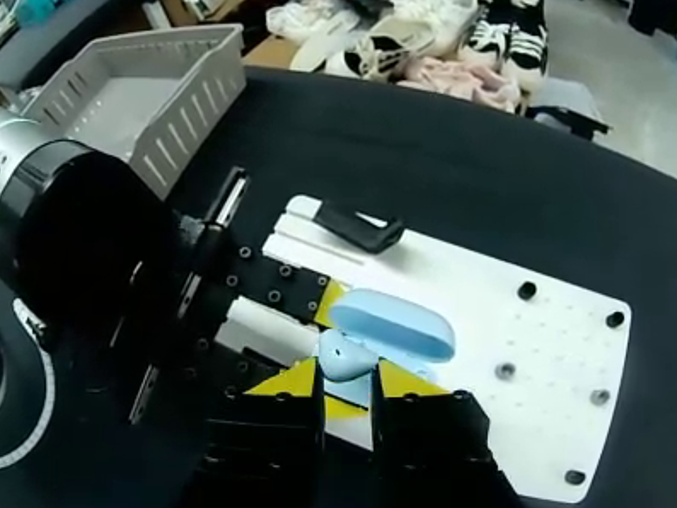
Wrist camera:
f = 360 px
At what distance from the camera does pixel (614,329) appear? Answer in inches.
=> 8.3 inches.
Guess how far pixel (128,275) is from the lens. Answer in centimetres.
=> 14.4 centimetres.
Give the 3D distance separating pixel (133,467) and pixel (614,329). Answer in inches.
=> 15.5 inches.
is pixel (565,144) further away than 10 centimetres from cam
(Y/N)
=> Y.
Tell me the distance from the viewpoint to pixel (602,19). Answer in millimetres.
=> 1595 millimetres.
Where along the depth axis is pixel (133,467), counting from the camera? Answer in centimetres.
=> 22.3 centimetres.
